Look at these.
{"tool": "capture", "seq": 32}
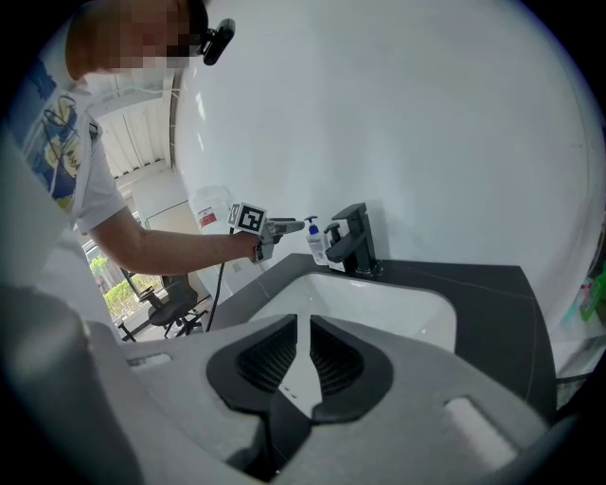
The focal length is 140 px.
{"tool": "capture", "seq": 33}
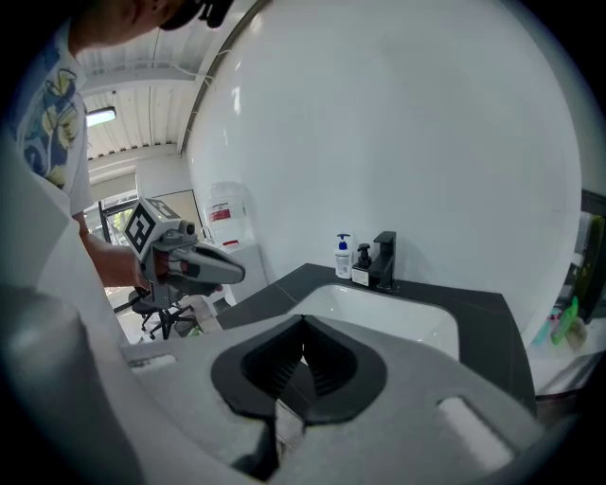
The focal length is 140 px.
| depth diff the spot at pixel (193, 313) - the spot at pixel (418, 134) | 48 in |
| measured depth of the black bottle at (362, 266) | 18 in |
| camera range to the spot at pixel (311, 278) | 23 in |
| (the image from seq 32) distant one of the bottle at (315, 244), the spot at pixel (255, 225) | the bottle at (315, 244) |
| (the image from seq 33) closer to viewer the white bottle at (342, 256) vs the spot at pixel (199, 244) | the spot at pixel (199, 244) |
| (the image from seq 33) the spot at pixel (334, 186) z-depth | 20 in |
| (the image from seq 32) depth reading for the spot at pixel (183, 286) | 59 in |
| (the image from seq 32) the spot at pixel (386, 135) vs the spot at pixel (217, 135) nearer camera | the spot at pixel (386, 135) |
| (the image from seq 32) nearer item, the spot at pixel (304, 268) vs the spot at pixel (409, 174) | the spot at pixel (409, 174) |
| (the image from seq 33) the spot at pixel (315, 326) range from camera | 3 in |
